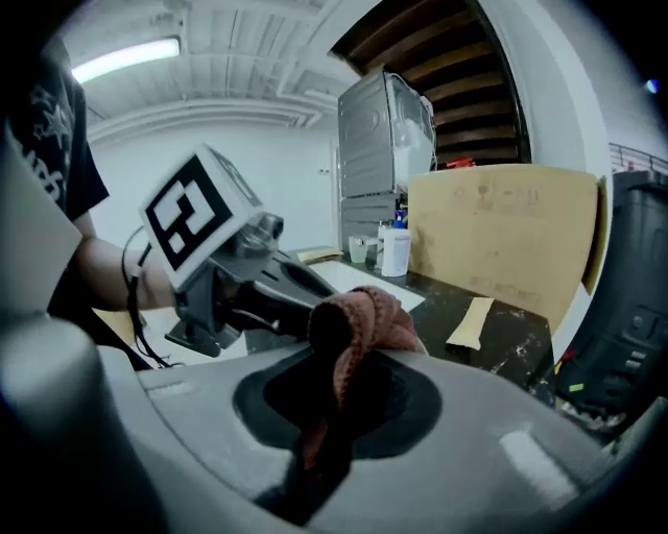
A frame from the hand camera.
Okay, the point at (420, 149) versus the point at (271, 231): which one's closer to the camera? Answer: The point at (271, 231).
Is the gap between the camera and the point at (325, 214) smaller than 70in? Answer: No.
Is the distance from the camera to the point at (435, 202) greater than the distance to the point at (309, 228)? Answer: No.
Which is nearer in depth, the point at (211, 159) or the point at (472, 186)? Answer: The point at (211, 159).
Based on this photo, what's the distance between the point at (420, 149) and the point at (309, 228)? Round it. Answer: 84in.
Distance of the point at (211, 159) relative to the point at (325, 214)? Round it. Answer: 110in.
